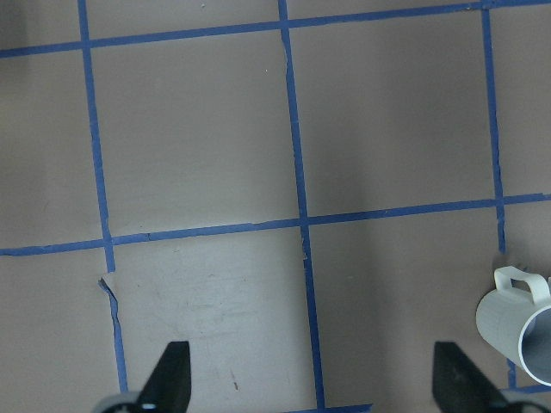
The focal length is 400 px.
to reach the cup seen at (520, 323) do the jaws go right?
yep
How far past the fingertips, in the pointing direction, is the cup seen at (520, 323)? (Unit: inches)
9.4 inches
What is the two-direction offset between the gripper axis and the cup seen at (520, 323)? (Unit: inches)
9.2 inches right and 3.5 inches down
